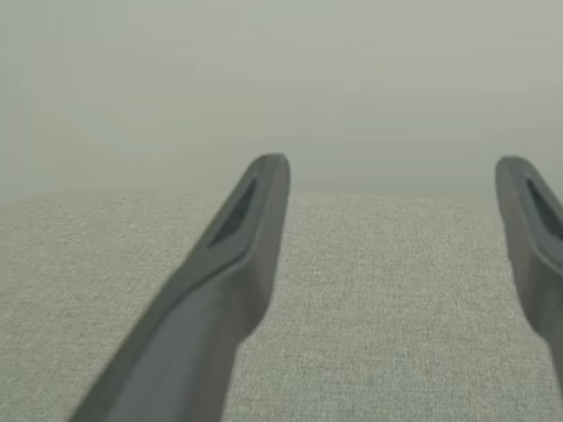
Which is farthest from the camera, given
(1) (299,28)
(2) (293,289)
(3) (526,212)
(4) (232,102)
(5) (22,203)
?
(4) (232,102)

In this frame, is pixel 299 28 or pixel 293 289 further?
pixel 299 28

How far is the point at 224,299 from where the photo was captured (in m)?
0.08

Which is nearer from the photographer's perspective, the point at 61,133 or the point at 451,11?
the point at 451,11

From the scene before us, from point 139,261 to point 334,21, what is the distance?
0.39m

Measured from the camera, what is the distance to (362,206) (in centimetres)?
42.3

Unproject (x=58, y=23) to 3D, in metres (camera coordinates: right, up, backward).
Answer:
(-0.277, 0.236, -0.732)

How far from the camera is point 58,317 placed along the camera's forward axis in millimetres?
352

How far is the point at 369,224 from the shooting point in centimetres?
39.8

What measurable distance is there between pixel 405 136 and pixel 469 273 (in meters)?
0.39

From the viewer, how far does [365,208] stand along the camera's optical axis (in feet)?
1.38

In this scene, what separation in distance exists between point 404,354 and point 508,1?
0.47 meters

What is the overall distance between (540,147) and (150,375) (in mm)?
689

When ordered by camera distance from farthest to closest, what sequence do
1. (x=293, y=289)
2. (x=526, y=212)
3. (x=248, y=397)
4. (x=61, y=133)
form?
1. (x=61, y=133)
2. (x=293, y=289)
3. (x=248, y=397)
4. (x=526, y=212)

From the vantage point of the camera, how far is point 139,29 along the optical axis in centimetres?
71.0

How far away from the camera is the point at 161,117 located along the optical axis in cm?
76.7

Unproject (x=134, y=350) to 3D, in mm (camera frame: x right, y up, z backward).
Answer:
(-17, -16, -72)

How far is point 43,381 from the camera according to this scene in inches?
12.17

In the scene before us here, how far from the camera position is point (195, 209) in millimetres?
455

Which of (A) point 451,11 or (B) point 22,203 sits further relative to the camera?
(A) point 451,11

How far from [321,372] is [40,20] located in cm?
63.9

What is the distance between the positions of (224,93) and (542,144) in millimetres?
420

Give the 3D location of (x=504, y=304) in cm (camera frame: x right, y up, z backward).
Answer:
(12.9, -5.7, -30.8)
